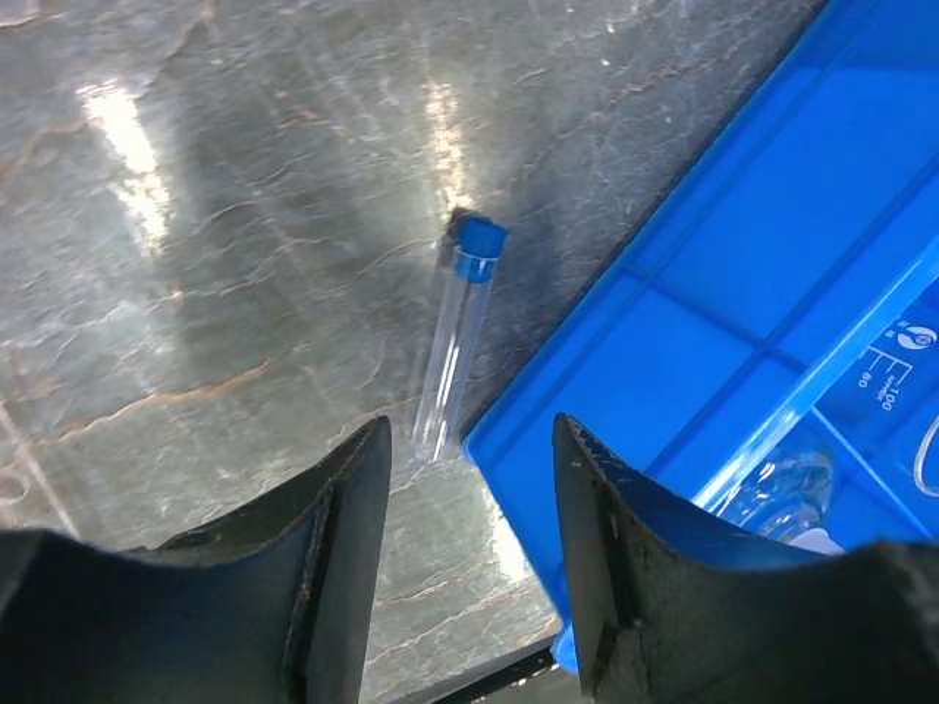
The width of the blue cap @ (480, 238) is 0.5 inches.
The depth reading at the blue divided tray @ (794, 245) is 5.6 inches.
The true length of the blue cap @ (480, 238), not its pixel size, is 0.7 inches.
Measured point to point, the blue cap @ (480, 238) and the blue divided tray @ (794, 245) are 3.2 inches apart.
